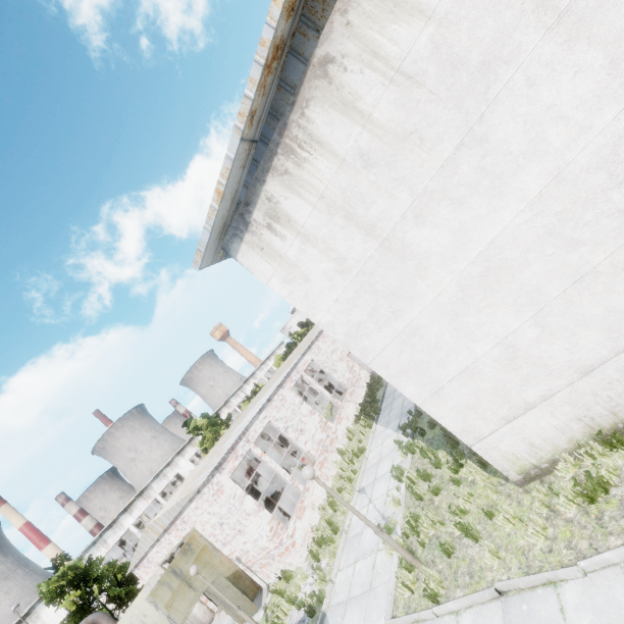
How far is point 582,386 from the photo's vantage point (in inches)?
220

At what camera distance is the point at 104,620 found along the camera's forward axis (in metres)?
18.7

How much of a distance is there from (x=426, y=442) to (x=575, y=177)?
904 cm

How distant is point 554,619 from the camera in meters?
4.77

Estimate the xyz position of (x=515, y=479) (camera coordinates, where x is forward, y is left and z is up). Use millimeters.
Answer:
(6704, -4117, -3393)

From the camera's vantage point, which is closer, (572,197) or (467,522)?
(572,197)

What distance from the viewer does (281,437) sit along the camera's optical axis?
27.3 m

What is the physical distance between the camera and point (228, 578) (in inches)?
559

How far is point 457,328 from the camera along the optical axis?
5.96m

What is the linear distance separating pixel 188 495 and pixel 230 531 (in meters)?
2.41

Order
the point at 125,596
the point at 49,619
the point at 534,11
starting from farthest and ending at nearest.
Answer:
the point at 49,619 → the point at 125,596 → the point at 534,11

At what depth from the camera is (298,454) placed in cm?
2601

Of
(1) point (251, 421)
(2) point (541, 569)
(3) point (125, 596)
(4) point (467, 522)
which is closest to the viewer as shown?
(2) point (541, 569)

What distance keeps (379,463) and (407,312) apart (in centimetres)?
918

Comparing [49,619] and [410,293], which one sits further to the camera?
[49,619]

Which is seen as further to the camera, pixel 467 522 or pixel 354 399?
pixel 354 399

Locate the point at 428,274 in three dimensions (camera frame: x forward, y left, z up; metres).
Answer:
(5.77, -2.05, 0.66)

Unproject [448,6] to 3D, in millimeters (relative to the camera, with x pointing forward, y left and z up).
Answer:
(4362, -1823, 4102)

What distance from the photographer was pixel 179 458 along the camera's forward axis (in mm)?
45937

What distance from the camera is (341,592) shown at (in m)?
9.48

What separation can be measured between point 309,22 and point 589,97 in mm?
4058

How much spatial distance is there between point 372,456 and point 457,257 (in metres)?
11.2

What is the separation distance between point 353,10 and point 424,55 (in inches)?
49.2
